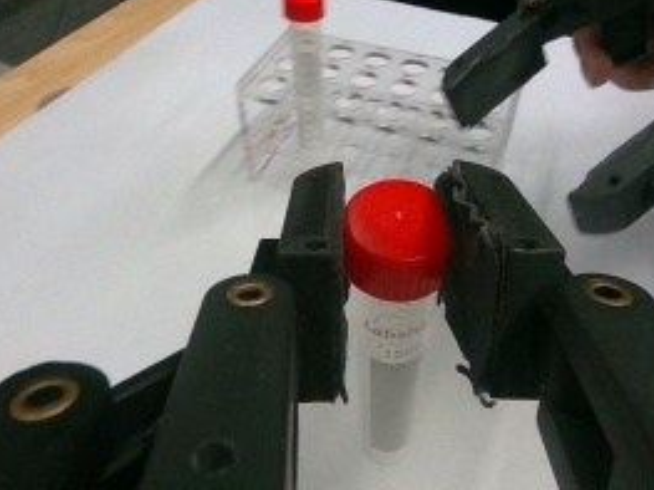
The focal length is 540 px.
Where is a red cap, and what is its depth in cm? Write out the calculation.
Location: (399, 242)
Edge pixels: (397, 180), (397, 299)
Span in the image = 299 - 180 = 119 px
True span ≈ 2.0 cm
Distance from the camera = focal length · true span / span in the image = 540 · 2.0 / 119 = 9.1 cm
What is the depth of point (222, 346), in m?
0.06
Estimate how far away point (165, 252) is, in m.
0.32
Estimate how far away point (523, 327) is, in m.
0.07
